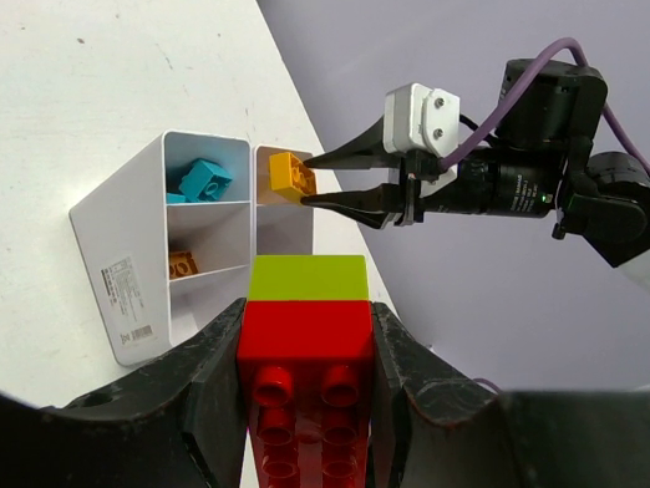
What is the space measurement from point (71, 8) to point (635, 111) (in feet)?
2.309

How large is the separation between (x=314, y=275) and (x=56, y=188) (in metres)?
0.355

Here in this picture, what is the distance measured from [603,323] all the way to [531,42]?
43.4 cm

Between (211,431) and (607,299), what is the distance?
2.579 feet

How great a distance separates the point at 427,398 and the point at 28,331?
36.2 cm

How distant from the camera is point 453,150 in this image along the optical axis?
1.034 ft

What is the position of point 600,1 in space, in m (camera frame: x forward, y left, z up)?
(0.660, -0.373, 0.328)

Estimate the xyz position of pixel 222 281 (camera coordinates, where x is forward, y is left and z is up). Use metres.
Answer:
(0.441, 0.093, -0.034)

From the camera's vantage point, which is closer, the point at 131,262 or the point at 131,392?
the point at 131,392

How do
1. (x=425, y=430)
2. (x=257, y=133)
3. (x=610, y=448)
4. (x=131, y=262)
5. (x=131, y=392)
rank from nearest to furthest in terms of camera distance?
1. (x=610, y=448)
2. (x=425, y=430)
3. (x=131, y=392)
4. (x=131, y=262)
5. (x=257, y=133)

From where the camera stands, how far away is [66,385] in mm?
358

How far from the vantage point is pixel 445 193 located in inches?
14.93

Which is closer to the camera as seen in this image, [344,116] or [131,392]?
[131,392]

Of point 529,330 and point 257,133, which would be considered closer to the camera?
point 257,133

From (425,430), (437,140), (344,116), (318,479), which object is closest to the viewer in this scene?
(425,430)

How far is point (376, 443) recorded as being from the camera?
0.110 meters

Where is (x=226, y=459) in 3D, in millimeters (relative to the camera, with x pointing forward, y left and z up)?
(100, 21, -45)

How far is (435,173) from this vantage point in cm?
31.5

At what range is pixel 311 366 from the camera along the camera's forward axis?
114 millimetres

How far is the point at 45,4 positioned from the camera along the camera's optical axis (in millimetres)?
465

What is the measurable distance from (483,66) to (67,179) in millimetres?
602

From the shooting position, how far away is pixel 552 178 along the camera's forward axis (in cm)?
37.7

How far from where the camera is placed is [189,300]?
0.471 metres
